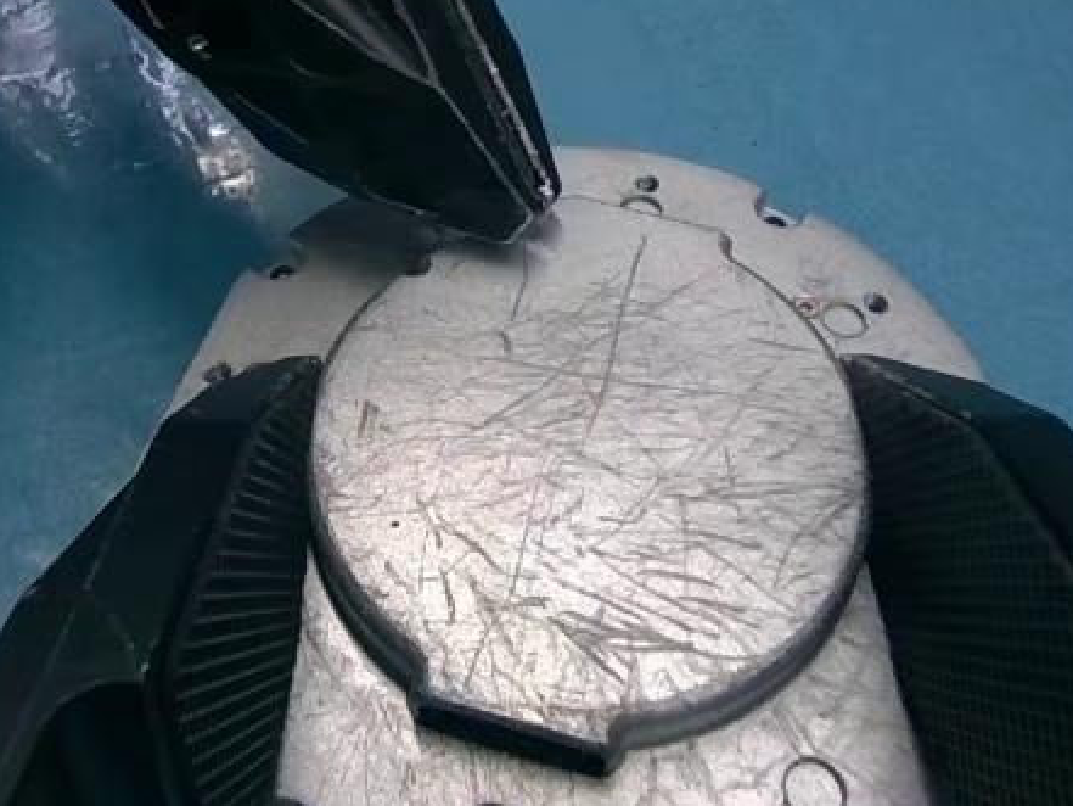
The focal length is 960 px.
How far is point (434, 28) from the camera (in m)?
0.101
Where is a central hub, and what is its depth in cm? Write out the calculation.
Position in the image: (590, 495)
Opposite edges: (329, 590), (840, 379)
Apparent size = √((840 - 329)² + (590 - 379)²) = 553 px
Actual size ≈ 5.4 cm
Distance from the camera = focal length · actual size / apparent size = 960 · 5.4 / 553 = 9.4 cm
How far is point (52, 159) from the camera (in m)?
0.180
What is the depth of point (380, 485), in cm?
9.2
